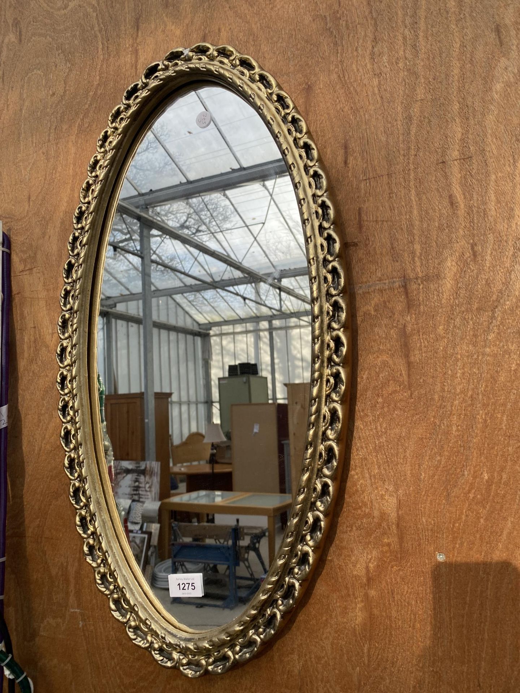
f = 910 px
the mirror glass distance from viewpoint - 39.7 inches
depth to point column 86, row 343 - 44.5 inches
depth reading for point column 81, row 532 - 43.2 inches
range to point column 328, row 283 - 37.7 inches
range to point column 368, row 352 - 37.8 inches
